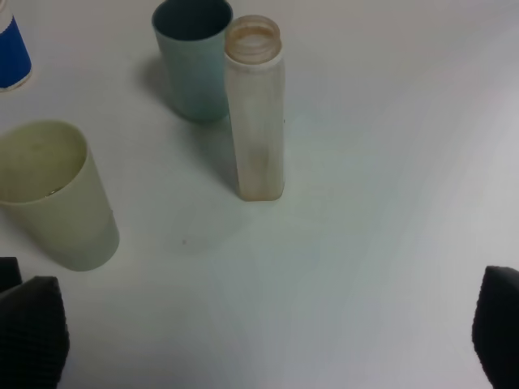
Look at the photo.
Hey, is the cup within 39 centimetres of your fingertips right now? -> yes
Give the straight-line distance between the bottle and the tool tip. -> The distance from the fingertips to the bottle is 23.3 centimetres.
